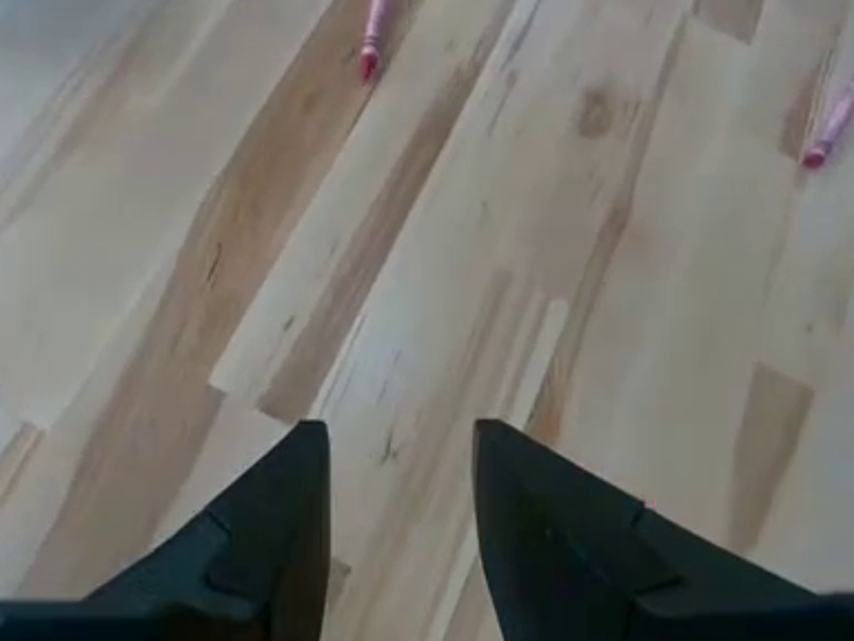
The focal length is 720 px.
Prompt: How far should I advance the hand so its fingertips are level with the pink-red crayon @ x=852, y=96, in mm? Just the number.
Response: 337

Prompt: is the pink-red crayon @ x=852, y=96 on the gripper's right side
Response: yes

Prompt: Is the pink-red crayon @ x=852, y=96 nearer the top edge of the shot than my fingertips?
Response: yes

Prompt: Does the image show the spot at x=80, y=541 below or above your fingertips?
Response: below

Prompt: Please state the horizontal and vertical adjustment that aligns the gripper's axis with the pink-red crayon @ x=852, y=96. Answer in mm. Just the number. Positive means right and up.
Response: 284, 43

